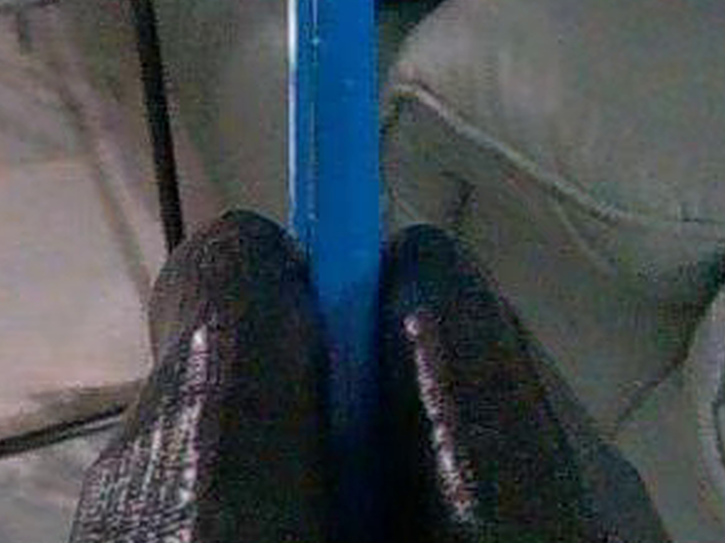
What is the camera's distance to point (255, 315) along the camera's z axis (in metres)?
0.07

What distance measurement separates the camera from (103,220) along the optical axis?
1022 mm

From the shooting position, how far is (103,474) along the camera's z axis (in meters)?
0.07

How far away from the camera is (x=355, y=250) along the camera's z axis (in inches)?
3.32

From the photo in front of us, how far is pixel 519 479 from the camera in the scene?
0.06m

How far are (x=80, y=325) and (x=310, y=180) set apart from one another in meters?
0.91

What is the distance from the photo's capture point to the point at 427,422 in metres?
0.07

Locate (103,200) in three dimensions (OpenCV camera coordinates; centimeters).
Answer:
(-27.0, -7.4, 103.5)

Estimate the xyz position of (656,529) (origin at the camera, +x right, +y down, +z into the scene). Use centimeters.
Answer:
(1.8, 1.6, 6.6)

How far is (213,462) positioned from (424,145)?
467 millimetres

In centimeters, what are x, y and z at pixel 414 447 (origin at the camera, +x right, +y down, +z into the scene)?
(0.3, 1.2, 6.8)

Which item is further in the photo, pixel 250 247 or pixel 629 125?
pixel 629 125

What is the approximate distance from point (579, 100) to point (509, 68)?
0.132 ft

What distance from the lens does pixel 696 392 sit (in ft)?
1.30

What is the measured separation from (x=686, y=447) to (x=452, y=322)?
1.195 feet

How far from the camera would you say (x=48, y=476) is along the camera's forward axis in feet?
2.83

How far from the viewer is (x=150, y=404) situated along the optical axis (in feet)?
0.22

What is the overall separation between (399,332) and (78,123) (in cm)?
107.3

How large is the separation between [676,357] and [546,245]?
0.269 feet
